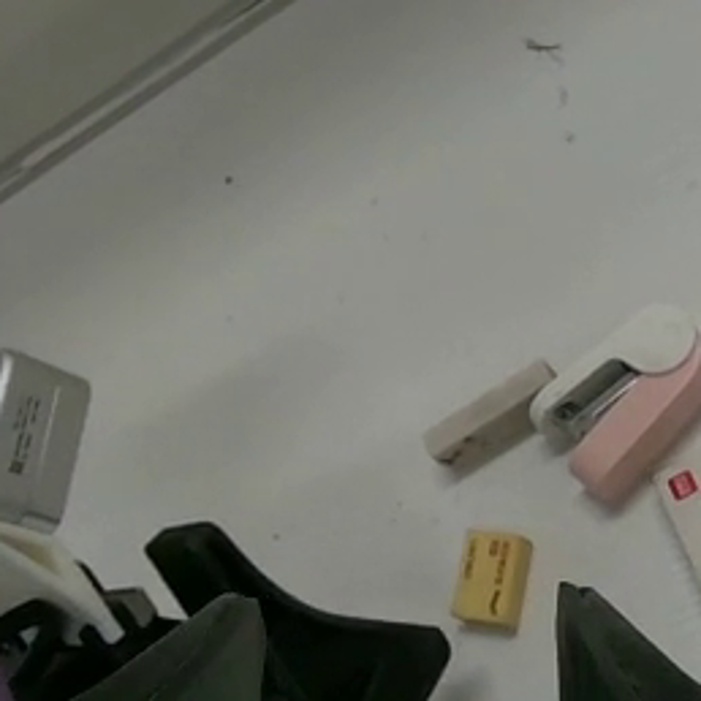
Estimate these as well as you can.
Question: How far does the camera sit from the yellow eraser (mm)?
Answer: I'd estimate 382 mm.

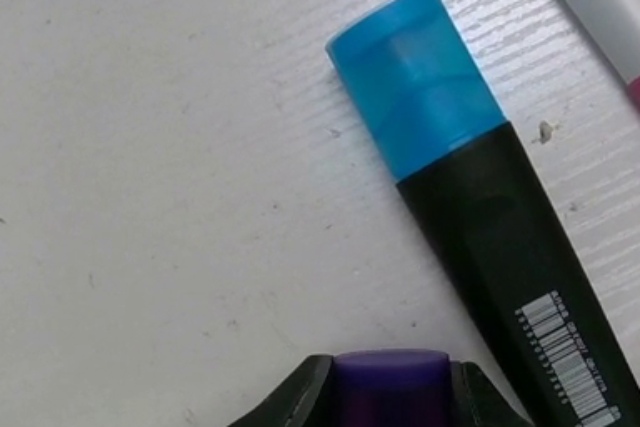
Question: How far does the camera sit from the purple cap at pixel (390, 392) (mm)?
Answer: I'd estimate 134 mm.

